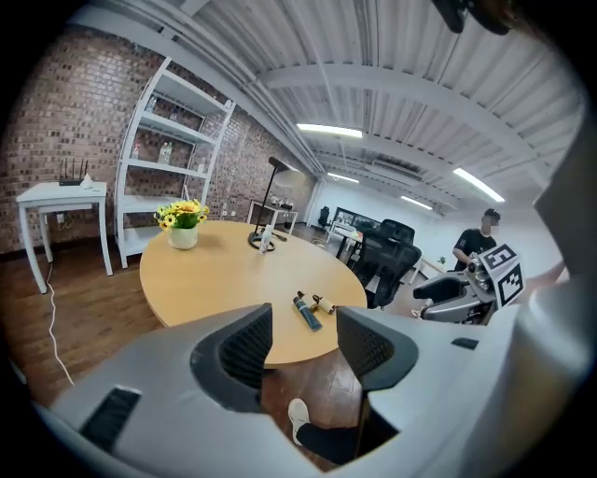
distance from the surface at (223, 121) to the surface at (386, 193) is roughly 5.4 m
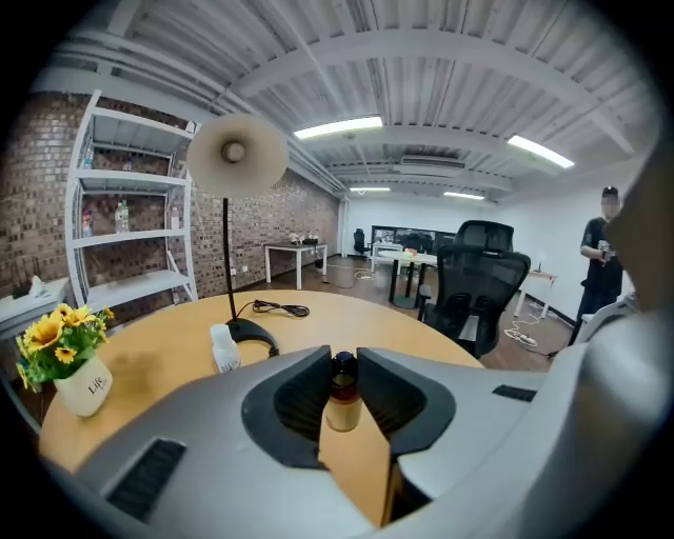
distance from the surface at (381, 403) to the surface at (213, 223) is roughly 2.5 m
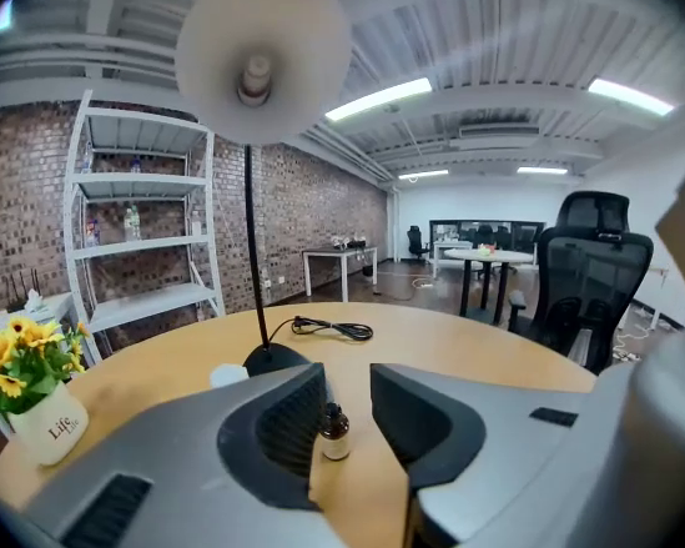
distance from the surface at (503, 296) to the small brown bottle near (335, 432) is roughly 2.4 m
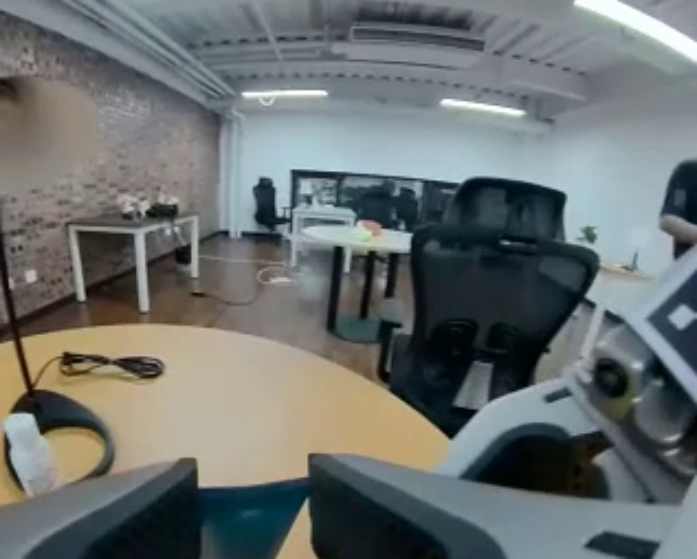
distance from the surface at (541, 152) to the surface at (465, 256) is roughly 6.0 m
